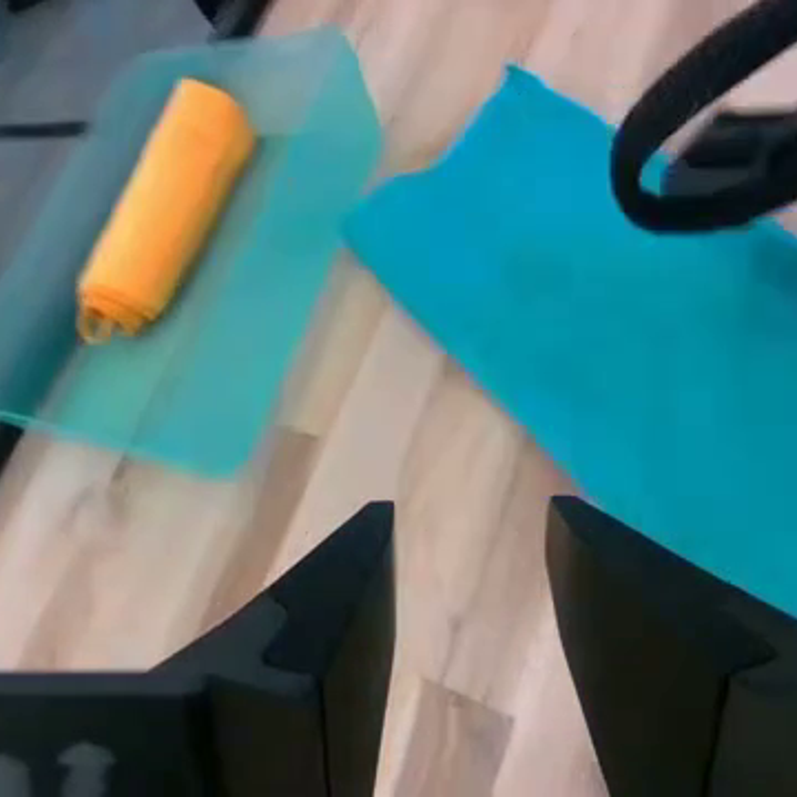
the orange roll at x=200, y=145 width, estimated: 54 mm
